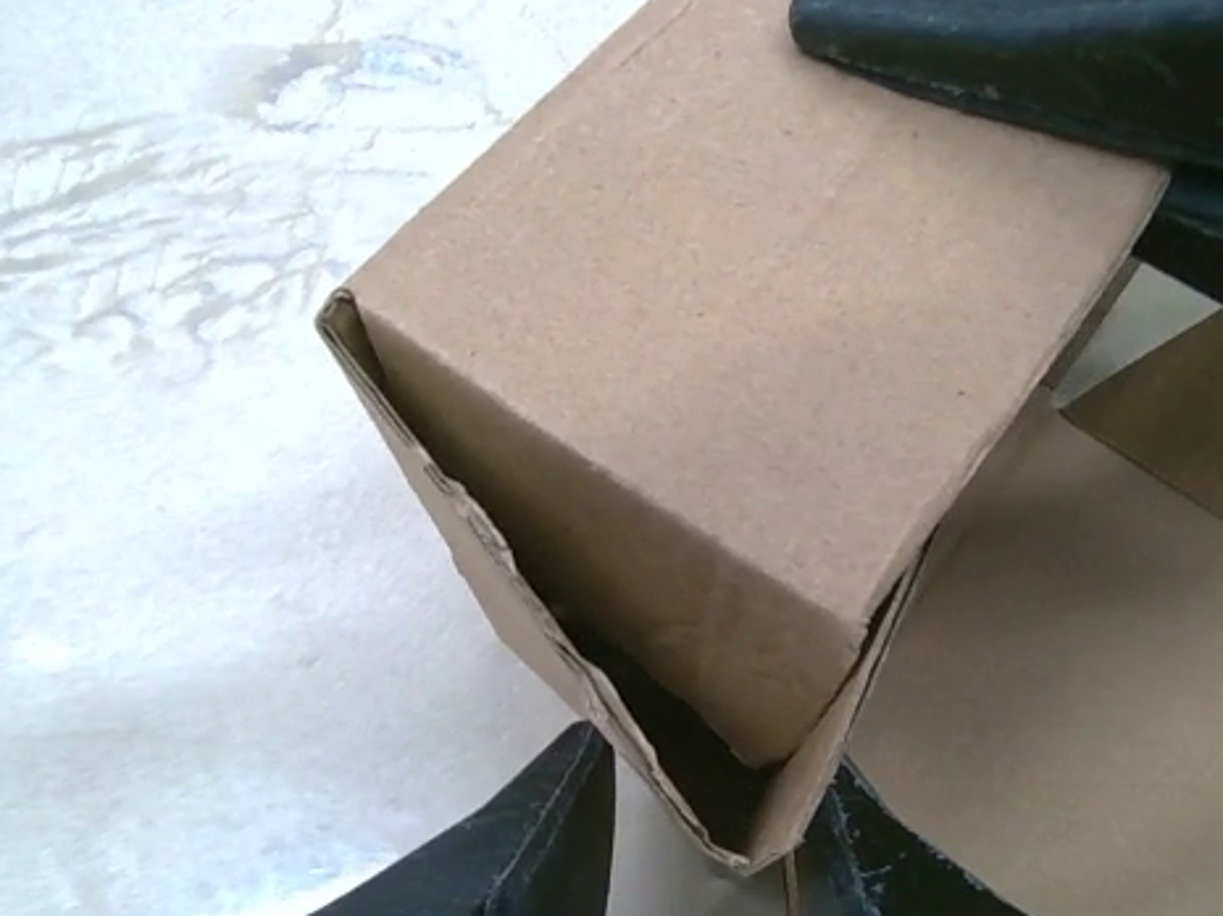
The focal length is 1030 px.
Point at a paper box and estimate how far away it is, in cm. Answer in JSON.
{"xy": [745, 314], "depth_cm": 9.5}
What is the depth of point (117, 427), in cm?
19.4
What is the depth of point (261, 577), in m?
0.19
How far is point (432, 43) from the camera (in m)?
0.23
